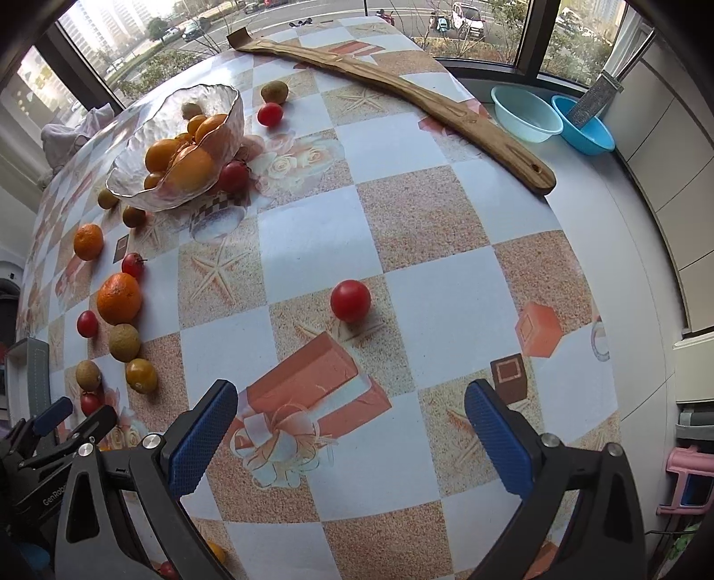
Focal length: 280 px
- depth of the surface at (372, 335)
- Approx. 5.4 inches
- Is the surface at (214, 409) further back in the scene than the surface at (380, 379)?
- No
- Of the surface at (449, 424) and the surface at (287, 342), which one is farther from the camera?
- The surface at (287, 342)
